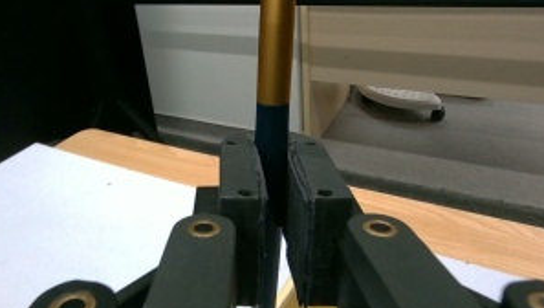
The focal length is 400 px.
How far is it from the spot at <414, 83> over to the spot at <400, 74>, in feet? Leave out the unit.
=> 0.2
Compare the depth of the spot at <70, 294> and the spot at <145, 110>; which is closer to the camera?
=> spot at <70, 294>
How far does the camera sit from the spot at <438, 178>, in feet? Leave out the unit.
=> 4.8
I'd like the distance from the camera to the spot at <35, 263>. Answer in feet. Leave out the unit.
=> 1.2
